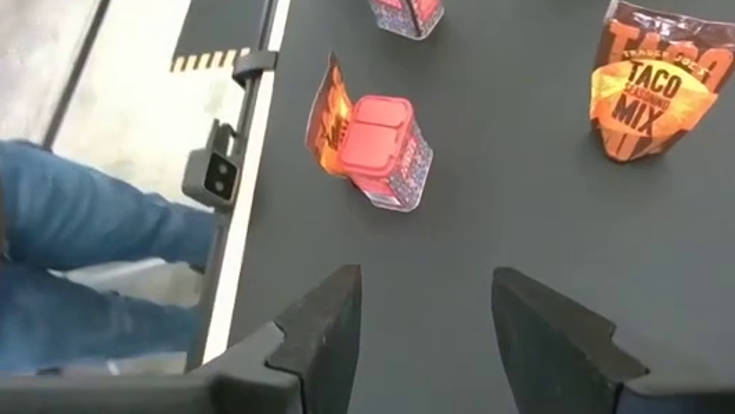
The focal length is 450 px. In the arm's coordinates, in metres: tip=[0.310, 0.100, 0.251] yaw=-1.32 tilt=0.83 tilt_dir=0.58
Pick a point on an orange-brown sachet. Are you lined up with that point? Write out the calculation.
Orange-brown sachet: pixel (667, 56)
Spot straight below the gripper: (517, 361)
Offset right in the picture ≈ 0.117 m
Offset up in the picture ≈ 0.171 m
Picture right, in the arm's axes = (cos(yaw), sin(yaw)) = (cos(-1.32), sin(-1.32)) = (0.248, -0.969)
Picture up, in the arm's axes = (-sin(yaw), cos(yaw)) = (0.969, 0.248)
Move = offset right · picture right + offset up · picture up = 0.117 · (0.248, -0.969) + 0.171 · (0.969, 0.248) = (0.195, -0.071) m
New position = tip + move = (0.310, 0.100) + (0.195, -0.071) = (0.505, 0.029) m
Length of the move = √(0.195² + (-0.071)²) = 0.208 m
Lined up (within 0.02 m)? 0.208 ≥ 0.02, so no
